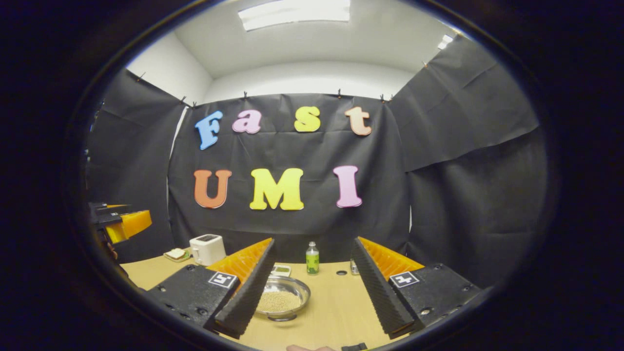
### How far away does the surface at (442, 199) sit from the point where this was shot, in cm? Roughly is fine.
64 cm

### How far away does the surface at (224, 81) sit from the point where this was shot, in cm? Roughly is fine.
159 cm

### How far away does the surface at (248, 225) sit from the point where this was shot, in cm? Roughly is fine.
93 cm

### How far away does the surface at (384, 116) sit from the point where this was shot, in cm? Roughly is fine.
116 cm

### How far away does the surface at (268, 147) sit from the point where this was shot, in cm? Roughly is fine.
107 cm

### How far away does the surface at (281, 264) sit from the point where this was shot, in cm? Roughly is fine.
77 cm

